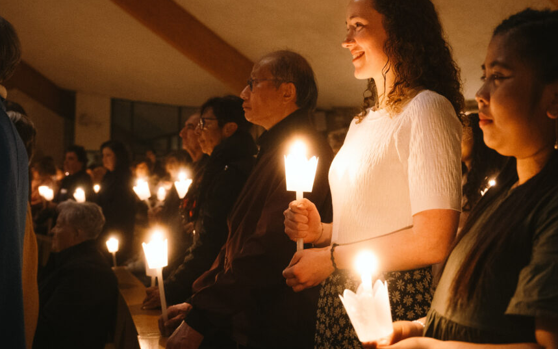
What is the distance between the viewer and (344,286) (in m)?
1.30

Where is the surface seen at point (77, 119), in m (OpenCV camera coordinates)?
(-4.54, -1.25, 12.69)

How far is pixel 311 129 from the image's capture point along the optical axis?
78.0 inches

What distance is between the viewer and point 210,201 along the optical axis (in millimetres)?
2247

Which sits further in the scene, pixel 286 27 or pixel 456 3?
pixel 286 27

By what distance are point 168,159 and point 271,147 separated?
4.61 meters

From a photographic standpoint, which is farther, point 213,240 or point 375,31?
point 213,240

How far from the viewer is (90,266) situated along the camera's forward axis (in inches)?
123

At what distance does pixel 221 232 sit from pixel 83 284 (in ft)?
4.03

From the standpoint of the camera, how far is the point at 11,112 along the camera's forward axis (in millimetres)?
2601

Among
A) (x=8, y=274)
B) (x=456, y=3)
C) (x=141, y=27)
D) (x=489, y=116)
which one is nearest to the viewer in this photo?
(x=489, y=116)

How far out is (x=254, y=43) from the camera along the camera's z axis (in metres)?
8.09

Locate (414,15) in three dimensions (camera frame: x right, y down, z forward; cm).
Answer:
(33, -39, 135)

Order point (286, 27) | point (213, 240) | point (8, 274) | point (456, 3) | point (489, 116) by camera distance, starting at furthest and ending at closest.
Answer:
point (286, 27), point (456, 3), point (213, 240), point (8, 274), point (489, 116)

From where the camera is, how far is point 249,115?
2.14 metres

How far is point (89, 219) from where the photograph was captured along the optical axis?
11.1 ft

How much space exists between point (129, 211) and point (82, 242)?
6.02 ft

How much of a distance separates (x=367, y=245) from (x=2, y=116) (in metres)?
1.12

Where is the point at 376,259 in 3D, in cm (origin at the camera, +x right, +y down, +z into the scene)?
(19, 17, 109)

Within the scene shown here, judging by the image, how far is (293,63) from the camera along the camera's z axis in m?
2.04

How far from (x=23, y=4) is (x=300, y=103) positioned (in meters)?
8.51

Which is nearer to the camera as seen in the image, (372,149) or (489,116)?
(489,116)

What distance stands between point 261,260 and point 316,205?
0.25 metres
